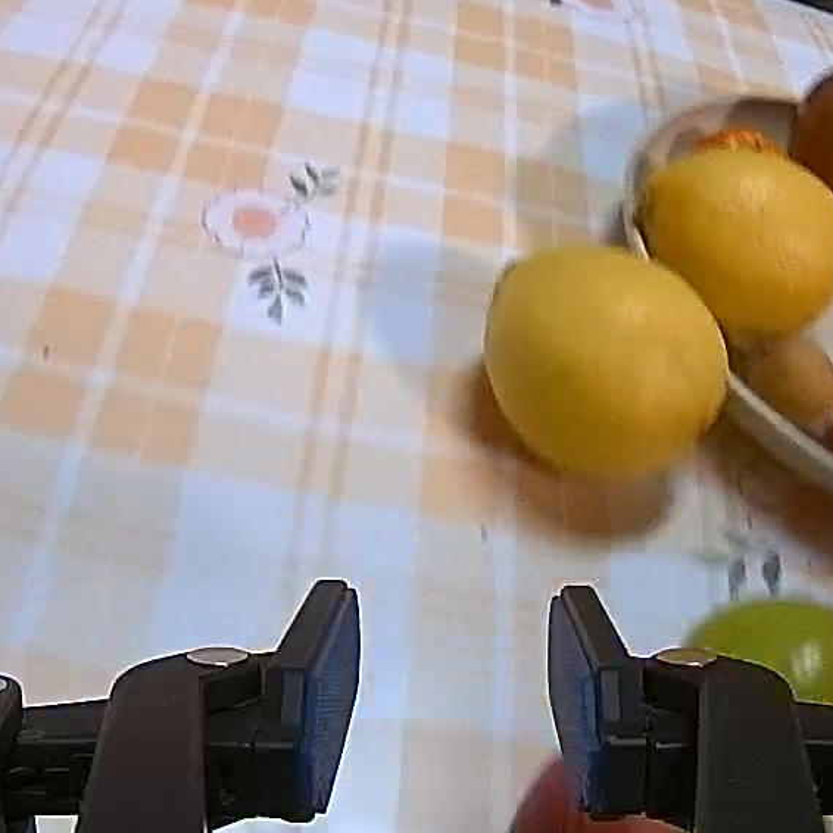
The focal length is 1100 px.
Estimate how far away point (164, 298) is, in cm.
29.0
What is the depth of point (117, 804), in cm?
7.6
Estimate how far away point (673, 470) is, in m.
0.293
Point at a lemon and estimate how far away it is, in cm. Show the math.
Location: (604, 358)
Edges: (484, 363), (726, 363)
Span in the image = 726 - 484 = 242 px
Real span ≈ 5.9 cm
Depth = focal length · real span / span in the image = 1100 · 5.9 / 242 = 26.8 cm
